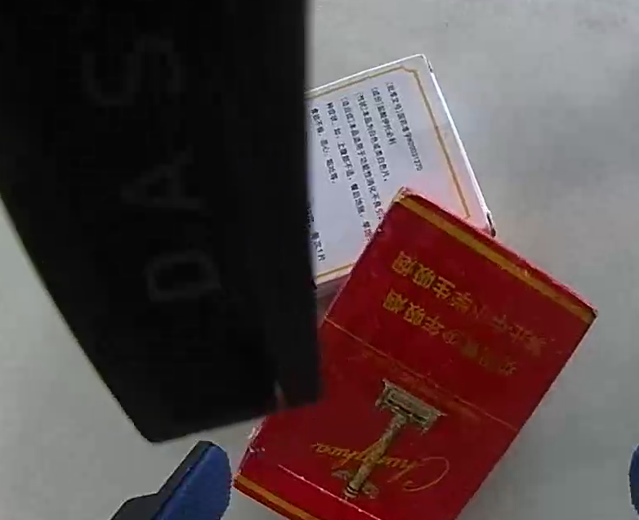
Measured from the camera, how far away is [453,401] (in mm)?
107

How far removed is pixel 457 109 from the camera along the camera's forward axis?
15.7 cm

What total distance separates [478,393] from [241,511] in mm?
95

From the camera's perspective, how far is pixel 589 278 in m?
0.135

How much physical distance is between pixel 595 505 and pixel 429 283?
92 millimetres

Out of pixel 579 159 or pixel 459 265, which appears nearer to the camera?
pixel 459 265

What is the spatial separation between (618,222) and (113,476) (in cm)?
20.0

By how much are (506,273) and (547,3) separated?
12.1cm

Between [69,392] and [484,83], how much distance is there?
0.193m

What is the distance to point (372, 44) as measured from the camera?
0.170 meters

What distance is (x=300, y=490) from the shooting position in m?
0.118

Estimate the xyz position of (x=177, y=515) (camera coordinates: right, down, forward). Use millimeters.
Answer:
(-30, 48, 86)

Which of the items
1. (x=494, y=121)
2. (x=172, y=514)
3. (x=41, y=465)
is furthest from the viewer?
(x=41, y=465)

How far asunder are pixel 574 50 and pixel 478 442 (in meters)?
0.136

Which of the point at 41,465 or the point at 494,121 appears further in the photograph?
the point at 41,465

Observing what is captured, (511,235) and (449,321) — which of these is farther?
(511,235)

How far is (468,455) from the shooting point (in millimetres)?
107

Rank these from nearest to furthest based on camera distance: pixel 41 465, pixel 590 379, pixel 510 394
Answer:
1. pixel 510 394
2. pixel 590 379
3. pixel 41 465

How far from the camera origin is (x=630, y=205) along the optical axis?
0.445 feet

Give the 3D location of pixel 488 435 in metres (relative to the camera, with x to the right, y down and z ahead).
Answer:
(0.038, 0.041, 0.106)

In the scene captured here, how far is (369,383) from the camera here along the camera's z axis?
11.1 cm

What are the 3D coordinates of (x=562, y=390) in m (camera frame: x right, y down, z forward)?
(0.071, 0.038, 0.132)

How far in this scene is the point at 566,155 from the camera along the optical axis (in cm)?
14.4
